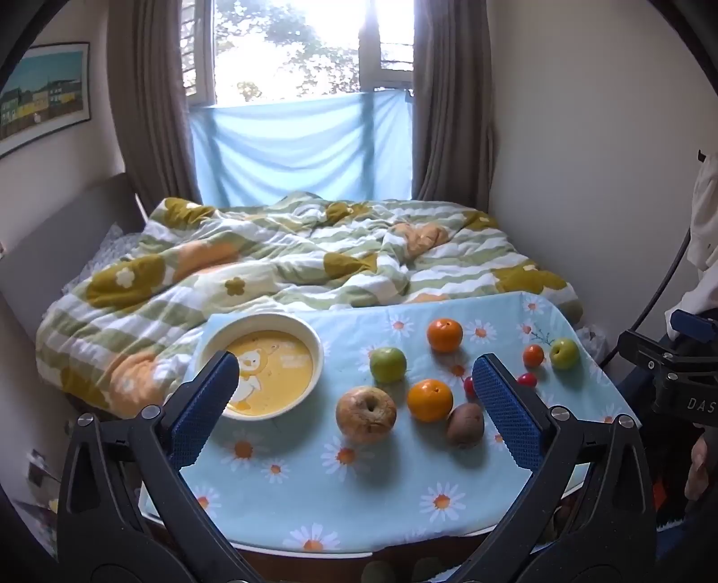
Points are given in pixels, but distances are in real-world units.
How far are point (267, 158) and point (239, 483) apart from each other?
5.170 feet

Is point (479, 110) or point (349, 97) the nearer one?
point (479, 110)

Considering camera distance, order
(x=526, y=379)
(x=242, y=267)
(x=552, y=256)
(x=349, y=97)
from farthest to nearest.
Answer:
(x=349, y=97), (x=552, y=256), (x=242, y=267), (x=526, y=379)

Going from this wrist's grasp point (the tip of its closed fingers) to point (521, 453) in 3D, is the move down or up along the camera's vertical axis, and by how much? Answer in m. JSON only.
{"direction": "down", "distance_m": 0.023}

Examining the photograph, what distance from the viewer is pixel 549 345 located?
0.397m

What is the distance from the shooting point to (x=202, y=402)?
75 mm

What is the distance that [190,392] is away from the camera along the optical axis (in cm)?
7.3

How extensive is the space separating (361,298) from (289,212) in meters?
0.749

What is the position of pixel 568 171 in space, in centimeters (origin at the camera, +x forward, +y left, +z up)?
(76.2, -79.7, 38.9)

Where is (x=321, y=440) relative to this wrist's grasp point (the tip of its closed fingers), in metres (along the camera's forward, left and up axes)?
(0.171, 0.046, -0.174)

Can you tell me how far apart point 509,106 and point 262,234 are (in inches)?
51.08

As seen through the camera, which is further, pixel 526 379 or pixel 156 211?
pixel 156 211

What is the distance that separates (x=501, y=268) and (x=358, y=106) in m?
1.158

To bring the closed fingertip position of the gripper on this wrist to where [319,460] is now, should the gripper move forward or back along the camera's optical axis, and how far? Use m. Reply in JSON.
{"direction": "forward", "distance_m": 0.148}

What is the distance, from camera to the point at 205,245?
878 mm

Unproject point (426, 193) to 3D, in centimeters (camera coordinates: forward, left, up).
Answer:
(150.9, -39.6, 46.1)

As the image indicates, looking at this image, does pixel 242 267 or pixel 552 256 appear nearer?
pixel 242 267

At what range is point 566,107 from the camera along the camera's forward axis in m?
0.667

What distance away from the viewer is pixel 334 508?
225 millimetres

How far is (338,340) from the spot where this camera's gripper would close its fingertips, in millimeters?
323

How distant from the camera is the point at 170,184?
4.080ft

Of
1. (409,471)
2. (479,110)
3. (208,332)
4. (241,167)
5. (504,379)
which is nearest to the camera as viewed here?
(504,379)

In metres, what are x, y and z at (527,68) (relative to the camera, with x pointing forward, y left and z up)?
(0.789, -0.753, 0.910)

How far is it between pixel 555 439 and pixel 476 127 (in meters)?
1.598

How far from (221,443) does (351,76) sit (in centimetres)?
167.3

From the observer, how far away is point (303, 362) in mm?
397

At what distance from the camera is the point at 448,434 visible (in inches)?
11.01
